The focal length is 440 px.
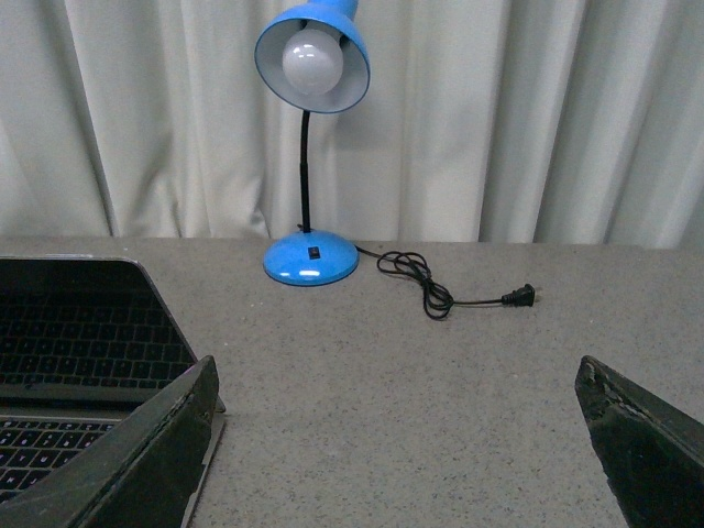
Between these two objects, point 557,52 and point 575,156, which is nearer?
point 557,52

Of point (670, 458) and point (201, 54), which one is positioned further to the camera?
point (201, 54)

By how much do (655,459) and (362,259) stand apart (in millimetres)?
573

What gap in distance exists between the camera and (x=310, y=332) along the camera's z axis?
503mm

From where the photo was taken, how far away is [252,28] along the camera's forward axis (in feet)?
1.821

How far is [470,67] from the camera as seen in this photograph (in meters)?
0.569

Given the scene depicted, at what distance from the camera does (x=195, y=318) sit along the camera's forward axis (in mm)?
530

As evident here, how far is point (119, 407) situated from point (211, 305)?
0.202m

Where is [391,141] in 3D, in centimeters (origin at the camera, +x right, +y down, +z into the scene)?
(5.5, -18.3, 62.6)

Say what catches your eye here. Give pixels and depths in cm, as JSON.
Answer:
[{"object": "blue desk lamp", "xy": [305, 165], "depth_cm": 60.0}]

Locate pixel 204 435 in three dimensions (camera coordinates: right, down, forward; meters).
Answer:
(-0.031, 0.035, 0.092)

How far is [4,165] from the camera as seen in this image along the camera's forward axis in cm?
64.7

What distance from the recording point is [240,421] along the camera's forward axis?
393 mm

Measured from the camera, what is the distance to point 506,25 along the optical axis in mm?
548

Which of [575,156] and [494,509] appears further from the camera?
[575,156]

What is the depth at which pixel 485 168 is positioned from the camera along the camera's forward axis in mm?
636

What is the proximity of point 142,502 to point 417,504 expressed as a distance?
0.300 meters

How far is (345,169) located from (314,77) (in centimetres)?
23.7
